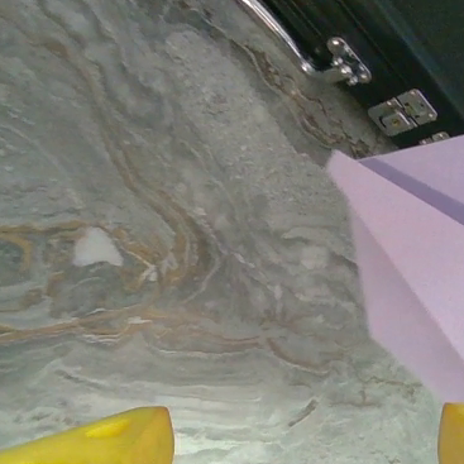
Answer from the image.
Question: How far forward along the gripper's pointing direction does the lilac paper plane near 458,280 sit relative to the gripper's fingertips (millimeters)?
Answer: 126

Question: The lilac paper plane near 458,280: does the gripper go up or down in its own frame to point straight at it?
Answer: down

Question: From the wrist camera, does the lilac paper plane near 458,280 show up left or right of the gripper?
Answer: right

